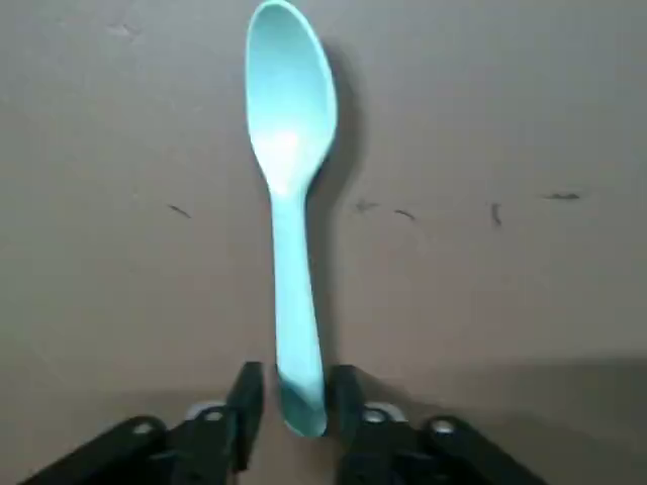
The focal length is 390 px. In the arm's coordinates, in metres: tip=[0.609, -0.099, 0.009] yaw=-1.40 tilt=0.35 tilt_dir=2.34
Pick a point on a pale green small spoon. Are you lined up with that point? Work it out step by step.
Pale green small spoon: at (291, 201)
Where the gripper would land: (303, 381)
Offset right in the image: about 0.002 m
Offset up in the image: about 0.074 m
Image right, in the arm's axes = (cos(yaw), sin(yaw)) = (cos(-1.40), sin(-1.40)) = (0.170, -0.985)
Image up, in the arm's axes = (-sin(yaw), cos(yaw)) = (0.985, 0.170)
Move = offset right * image right + offset up * image up = 0.002 * (0.170, -0.985) + 0.074 * (0.985, 0.170) = (0.073, 0.011) m
Target = tip + move = (0.609, -0.099) + (0.073, 0.011) = (0.682, -0.088) m
Distance to move = sqrt(0.073^2 + 0.011^2) = 0.074 m
Lined up (within 0.02 m)? 0.074 >= 0.02, so no
